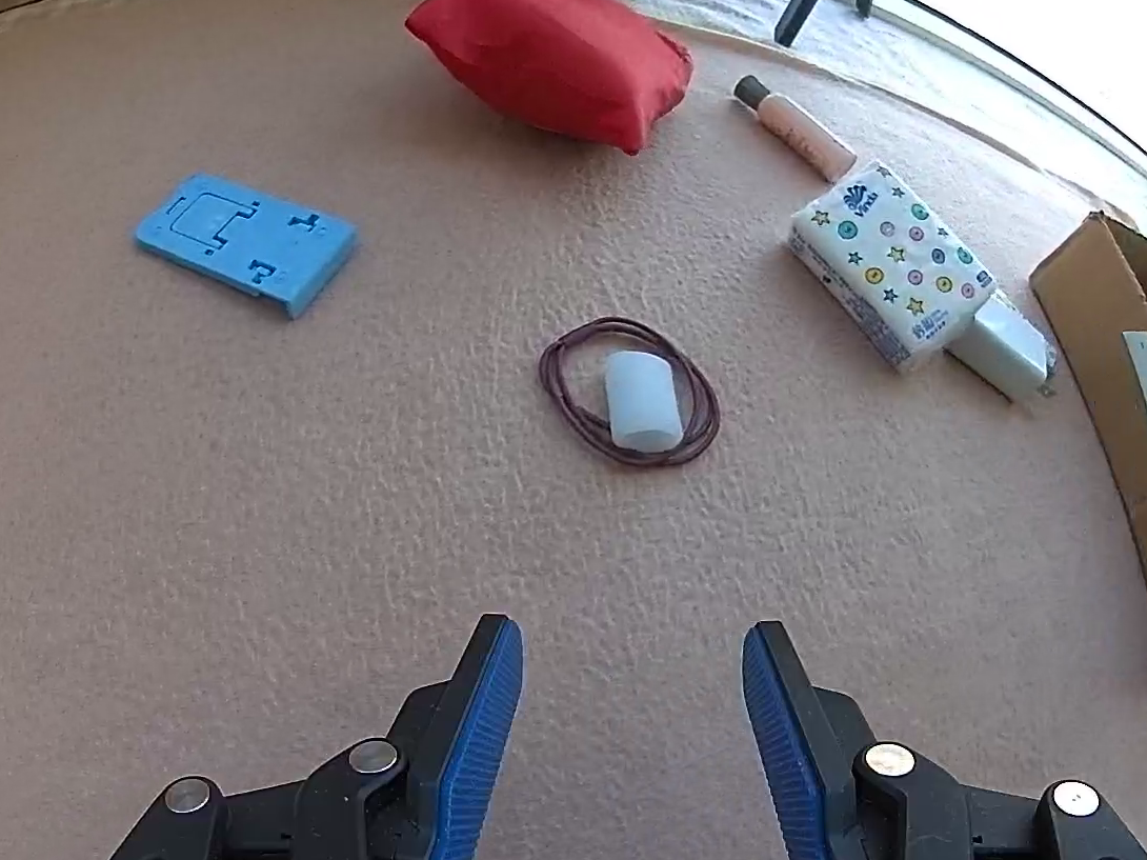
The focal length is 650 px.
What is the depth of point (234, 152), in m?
0.190
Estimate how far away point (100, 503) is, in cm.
13.0
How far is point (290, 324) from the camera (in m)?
0.170
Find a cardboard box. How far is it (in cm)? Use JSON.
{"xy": [1112, 278], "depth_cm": 26.1}
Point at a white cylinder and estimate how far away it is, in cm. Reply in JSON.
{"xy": [644, 421], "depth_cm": 17.9}
